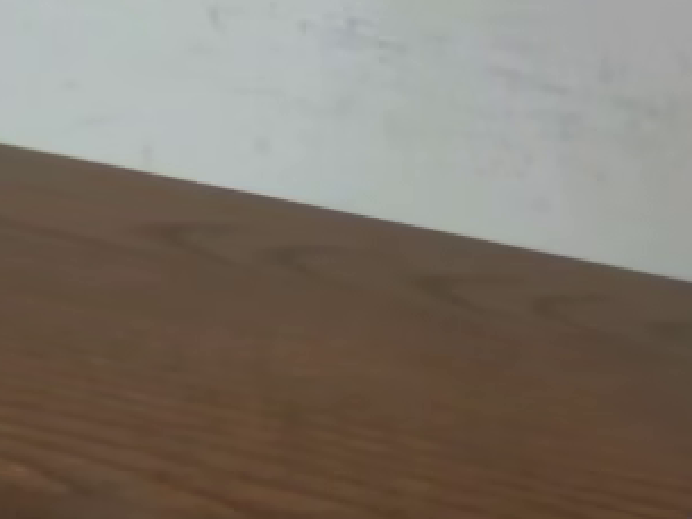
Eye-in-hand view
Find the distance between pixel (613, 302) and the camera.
Somewhere near 24.2in.

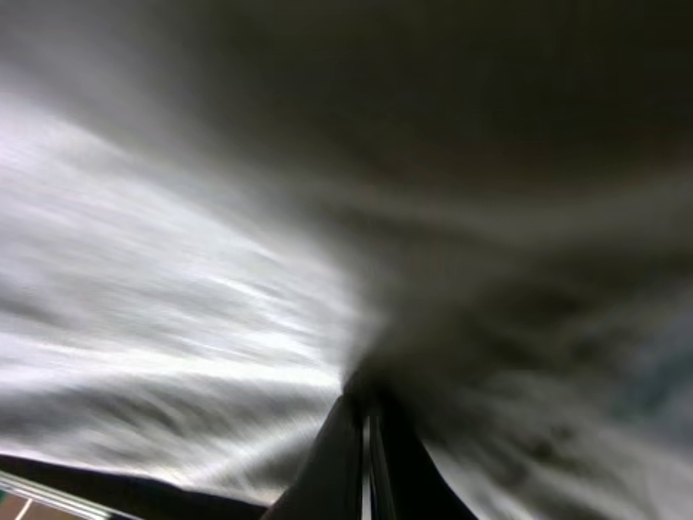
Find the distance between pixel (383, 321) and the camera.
Somewhere near 3.4in.

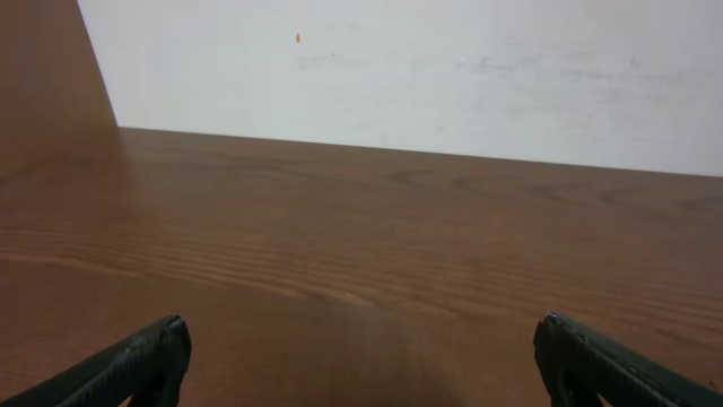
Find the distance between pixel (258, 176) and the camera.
Somewhere near 20.6in.

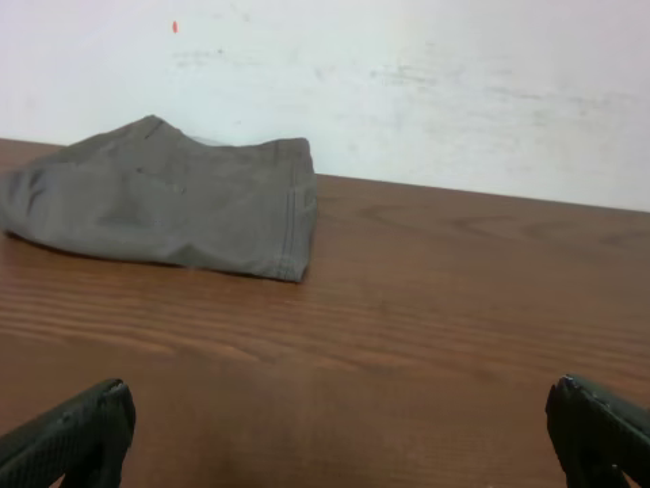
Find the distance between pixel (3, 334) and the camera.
Somewhere near 12.6in.

